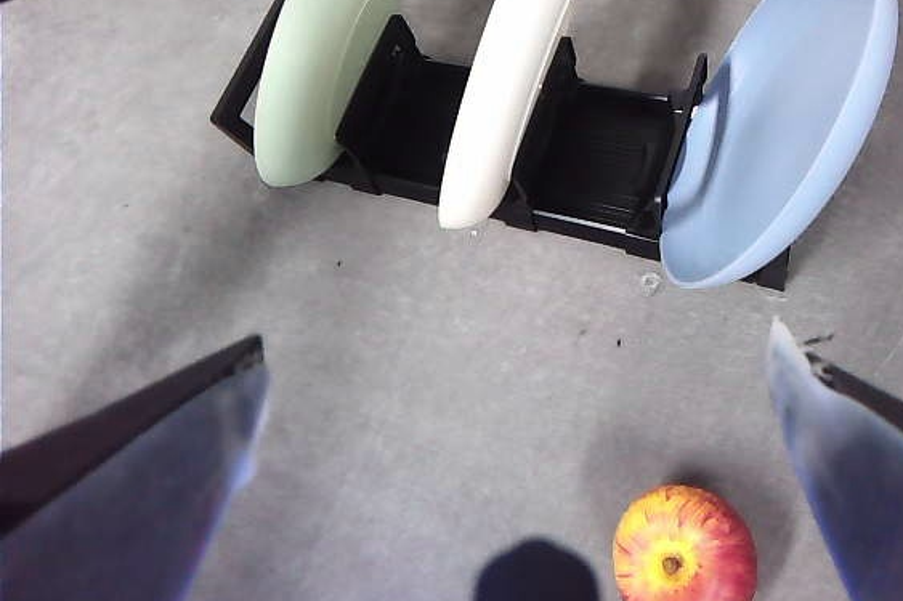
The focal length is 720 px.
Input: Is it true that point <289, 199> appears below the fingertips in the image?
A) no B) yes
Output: A
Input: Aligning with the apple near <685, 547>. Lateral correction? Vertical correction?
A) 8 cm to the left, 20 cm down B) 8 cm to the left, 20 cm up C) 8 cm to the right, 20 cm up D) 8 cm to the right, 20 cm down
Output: D
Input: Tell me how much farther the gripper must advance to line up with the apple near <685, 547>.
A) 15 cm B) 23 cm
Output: A
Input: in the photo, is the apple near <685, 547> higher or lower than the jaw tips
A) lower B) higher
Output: A
